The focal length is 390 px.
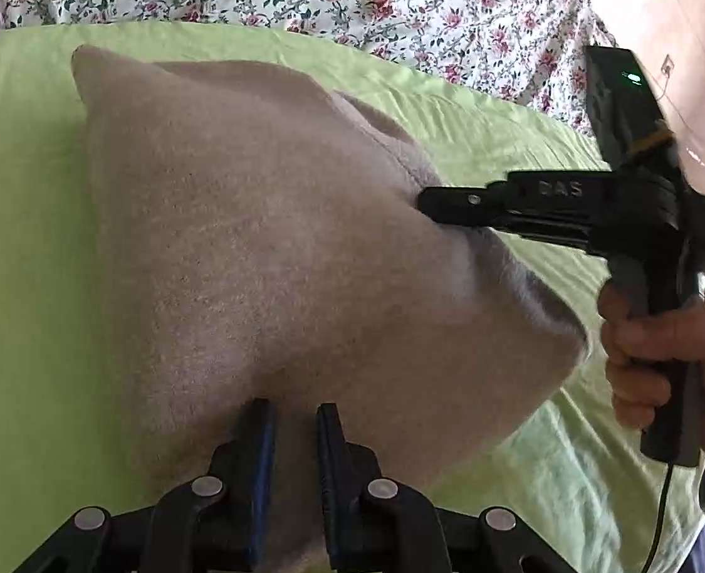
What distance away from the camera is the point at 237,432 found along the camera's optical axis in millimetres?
92

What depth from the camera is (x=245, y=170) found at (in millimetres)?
130

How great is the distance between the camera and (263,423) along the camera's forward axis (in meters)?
0.09

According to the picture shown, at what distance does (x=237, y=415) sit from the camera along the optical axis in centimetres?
9.4

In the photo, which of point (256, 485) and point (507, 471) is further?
point (507, 471)

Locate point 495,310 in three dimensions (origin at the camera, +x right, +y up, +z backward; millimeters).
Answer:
(65, -10, -168)

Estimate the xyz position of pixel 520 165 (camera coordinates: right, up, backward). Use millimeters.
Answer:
(228, 162, -468)

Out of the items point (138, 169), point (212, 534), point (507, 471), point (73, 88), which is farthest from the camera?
point (73, 88)

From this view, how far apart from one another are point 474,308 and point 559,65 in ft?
2.70

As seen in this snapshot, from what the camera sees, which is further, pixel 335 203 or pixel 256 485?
pixel 335 203

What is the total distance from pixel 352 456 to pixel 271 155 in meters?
0.11

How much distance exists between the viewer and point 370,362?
11.9cm

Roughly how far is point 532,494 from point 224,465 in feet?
0.55

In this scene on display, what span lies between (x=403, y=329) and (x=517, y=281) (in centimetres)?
9.8

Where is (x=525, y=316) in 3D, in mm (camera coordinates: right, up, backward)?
(87, -14, -179)

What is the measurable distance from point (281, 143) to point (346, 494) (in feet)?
0.44

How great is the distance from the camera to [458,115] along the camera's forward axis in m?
0.48

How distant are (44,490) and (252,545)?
0.09 m

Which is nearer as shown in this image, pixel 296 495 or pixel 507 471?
pixel 296 495

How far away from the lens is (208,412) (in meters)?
0.09

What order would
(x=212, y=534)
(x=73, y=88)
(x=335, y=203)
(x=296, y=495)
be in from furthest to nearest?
(x=73, y=88) > (x=335, y=203) > (x=296, y=495) > (x=212, y=534)

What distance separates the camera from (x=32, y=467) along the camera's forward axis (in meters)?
0.09

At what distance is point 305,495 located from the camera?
0.09m
